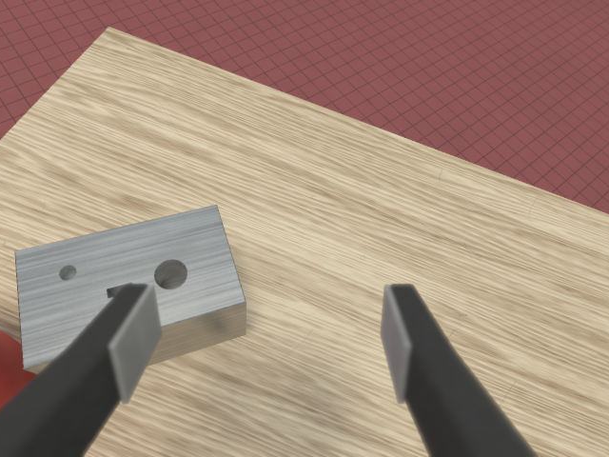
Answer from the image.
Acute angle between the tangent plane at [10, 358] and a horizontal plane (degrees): 88
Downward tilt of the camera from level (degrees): 62
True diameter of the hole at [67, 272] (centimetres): 0.7
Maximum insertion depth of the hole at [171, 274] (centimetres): 1.8
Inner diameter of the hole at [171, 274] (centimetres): 1.4
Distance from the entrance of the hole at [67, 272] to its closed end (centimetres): 0.4
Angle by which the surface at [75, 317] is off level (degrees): 0
